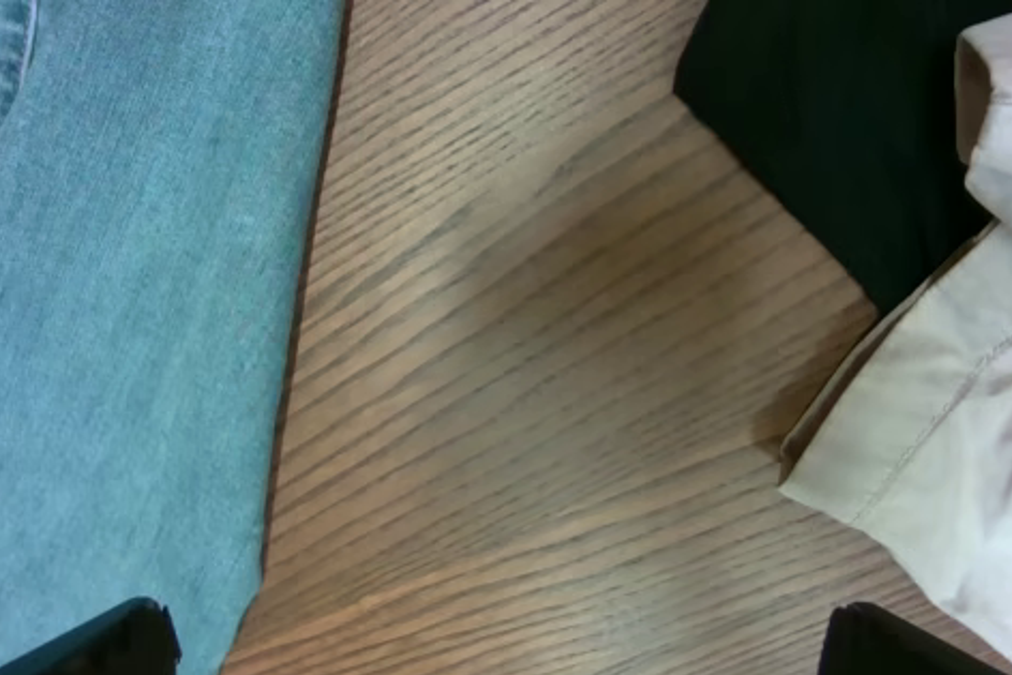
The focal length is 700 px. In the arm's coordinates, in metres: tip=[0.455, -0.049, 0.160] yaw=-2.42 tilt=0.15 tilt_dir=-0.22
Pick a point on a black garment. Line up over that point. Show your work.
Black garment: pixel (815, 76)
Spot straight below the gripper: (539, 340)
Error right in the picture ≈ 0.080 m
Error up in the picture ≈ 0.087 m
Picture right, in the arm's axes = (cos(yaw), sin(yaw)) = (cos(-2.42), sin(-2.42)) = (-0.751, -0.661)
Picture up, in the arm's axes = (-sin(yaw), cos(yaw)) = (0.661, -0.751)
Move = error right * picture right + error up * picture up = 0.080 * (-0.751, -0.661) + 0.087 * (0.661, -0.751) = (-0.003, -0.118) m
New position = tip + move = (0.455, -0.049) + (-0.003, -0.118) = (0.452, -0.167) m
Distance to move = sqrt((-0.003)^2 + (-0.118)^2) = 0.118 m
Lined up already (within 0.02 m)? 0.118 >= 0.02, so no
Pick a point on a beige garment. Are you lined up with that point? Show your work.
Beige garment: pixel (998, 448)
Spot straight below the gripper: (539, 340)
Error right in the picture ≈ 0.148 m
Error up in the picture ≈ -0.025 m
Picture right, in the arm's axes = (cos(yaw), sin(yaw)) = (cos(-2.42), sin(-2.42)) = (-0.751, -0.661)
Picture up, in the arm's axes = (-sin(yaw), cos(yaw)) = (0.661, -0.751)
Move = error right * picture right + error up * picture up = 0.148 * (-0.751, -0.661) + (-0.025) * (0.661, -0.751) = (-0.128, -0.079) m
New position = tip + move = (0.455, -0.049) + (-0.128, -0.079) = (0.327, -0.128) m
Distance to move = sqrt((-0.128)^2 + (-0.079)^2) = 0.150 m
Lined up (within 0.02 m)? 0.150 >= 0.02, so no
